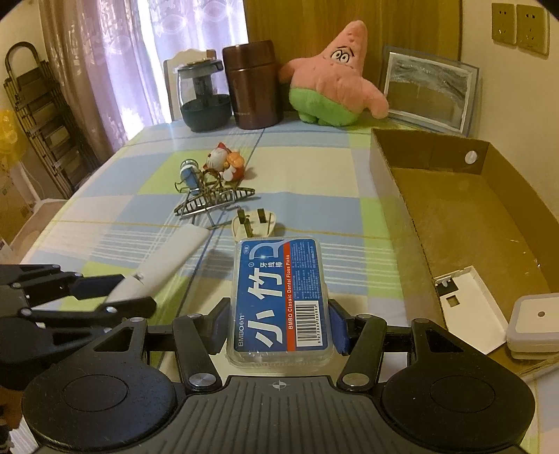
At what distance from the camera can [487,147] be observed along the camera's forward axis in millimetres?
299

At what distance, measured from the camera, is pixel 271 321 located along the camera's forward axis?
0.119 metres

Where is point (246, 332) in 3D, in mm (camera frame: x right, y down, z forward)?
(-14, 42, 116)

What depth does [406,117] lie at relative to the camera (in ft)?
1.544

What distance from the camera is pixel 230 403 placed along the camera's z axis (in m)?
0.049

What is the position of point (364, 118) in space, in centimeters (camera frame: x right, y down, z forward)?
(18.7, -26.5, 50.1)

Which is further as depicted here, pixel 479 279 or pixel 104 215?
pixel 104 215

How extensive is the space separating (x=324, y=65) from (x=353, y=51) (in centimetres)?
7.7

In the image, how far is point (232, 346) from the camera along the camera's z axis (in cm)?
11.2

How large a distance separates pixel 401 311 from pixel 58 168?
2.301m

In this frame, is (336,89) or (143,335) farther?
(336,89)

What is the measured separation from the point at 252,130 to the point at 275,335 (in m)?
0.497

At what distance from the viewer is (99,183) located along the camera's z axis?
44.6 cm

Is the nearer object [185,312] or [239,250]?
[239,250]

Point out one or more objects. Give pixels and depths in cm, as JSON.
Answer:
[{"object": "remote control", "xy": [164, 265], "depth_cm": 21.1}, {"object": "white panel", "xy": [465, 304], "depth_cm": 19.3}, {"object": "open cardboard box", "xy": [465, 210], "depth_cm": 28.1}, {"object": "plush star", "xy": [335, 80], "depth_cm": 40.8}]

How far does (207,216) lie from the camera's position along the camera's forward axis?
0.332m

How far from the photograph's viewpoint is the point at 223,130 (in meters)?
0.541

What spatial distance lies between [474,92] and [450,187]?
0.262 metres
